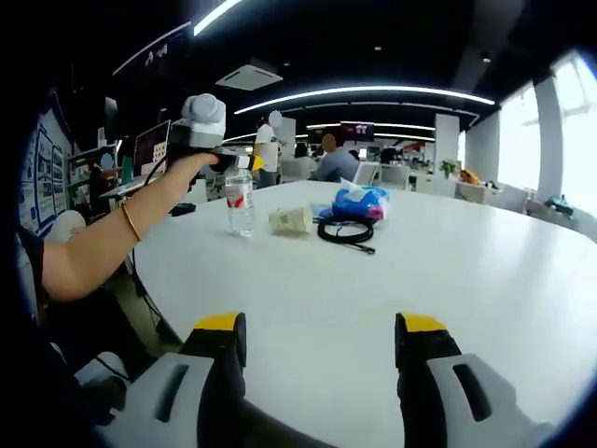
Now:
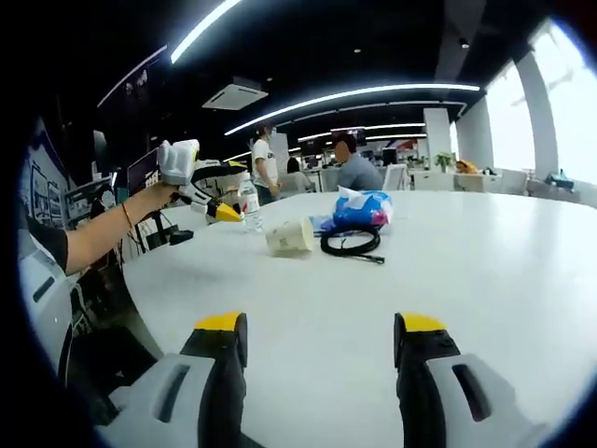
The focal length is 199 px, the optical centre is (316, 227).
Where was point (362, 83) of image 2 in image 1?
[378, 80]
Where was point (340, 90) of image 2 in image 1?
[355, 83]
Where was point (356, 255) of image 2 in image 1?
[349, 243]
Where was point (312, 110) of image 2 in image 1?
[324, 100]
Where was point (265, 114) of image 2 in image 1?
[277, 98]
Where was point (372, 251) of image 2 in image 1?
[365, 242]
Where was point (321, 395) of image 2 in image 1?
[306, 359]
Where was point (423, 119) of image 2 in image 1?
[433, 124]
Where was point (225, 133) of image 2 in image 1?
[235, 112]
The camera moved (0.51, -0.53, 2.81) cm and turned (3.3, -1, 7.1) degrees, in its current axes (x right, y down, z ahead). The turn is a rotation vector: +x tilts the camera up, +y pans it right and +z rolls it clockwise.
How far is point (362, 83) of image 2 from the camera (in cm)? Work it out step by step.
Match in image 1: (378, 80)
Lens distortion: too large to triangulate
Depth: about 331.1 cm
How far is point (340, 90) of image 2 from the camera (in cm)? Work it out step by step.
Match in image 1: (355, 83)
Lens distortion: too large to triangulate
Depth: about 355.2 cm
